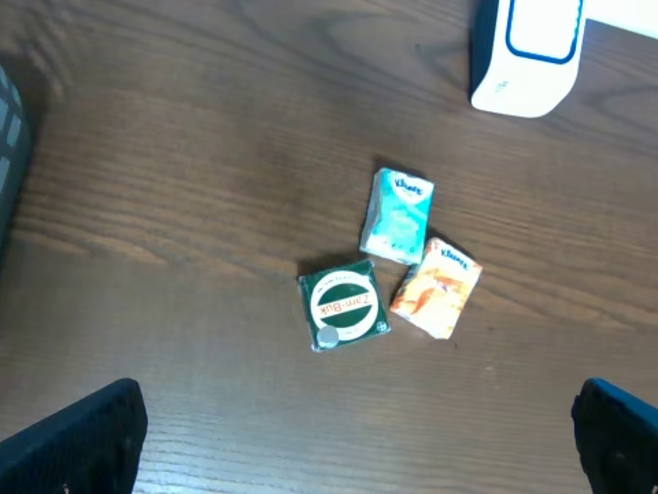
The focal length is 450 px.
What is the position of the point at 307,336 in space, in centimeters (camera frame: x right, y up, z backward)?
(-1.7, -7.6, -37.7)

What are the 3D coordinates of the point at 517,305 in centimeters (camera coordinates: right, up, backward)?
(18.0, -5.5, -41.3)

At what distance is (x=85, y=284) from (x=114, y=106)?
152mm

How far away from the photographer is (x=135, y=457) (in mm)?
98

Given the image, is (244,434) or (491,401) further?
(491,401)

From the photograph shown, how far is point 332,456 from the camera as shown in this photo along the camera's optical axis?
36.1cm

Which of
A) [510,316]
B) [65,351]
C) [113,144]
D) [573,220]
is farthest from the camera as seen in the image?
[573,220]

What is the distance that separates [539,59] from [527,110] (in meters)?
0.058

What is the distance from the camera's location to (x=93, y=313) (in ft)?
1.163

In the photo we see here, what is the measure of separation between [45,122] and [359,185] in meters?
0.266

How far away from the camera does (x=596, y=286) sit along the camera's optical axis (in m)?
0.431

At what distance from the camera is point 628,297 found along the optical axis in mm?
434

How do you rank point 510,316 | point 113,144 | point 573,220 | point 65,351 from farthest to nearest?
1. point 573,220
2. point 510,316
3. point 113,144
4. point 65,351

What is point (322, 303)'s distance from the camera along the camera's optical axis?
0.358 metres

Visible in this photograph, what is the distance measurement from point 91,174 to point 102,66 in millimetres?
98

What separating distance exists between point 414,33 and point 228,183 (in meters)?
0.247

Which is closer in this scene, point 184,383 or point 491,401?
point 184,383

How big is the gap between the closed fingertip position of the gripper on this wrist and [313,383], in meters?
0.286

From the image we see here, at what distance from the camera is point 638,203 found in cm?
45.8

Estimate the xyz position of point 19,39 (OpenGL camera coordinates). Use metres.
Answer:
(-0.258, 0.174, -0.386)

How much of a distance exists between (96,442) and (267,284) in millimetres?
295

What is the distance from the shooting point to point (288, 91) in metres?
0.417

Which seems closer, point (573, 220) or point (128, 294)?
point (128, 294)

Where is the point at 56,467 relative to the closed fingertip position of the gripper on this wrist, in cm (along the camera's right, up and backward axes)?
(-5.0, -0.3, 1.9)

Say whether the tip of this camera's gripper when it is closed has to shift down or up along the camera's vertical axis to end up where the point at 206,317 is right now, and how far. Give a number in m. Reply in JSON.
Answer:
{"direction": "down", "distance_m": 0.023}

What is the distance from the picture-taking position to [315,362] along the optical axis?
37.3cm

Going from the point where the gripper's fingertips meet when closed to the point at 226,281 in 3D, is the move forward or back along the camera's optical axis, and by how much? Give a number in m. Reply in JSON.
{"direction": "forward", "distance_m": 0.280}
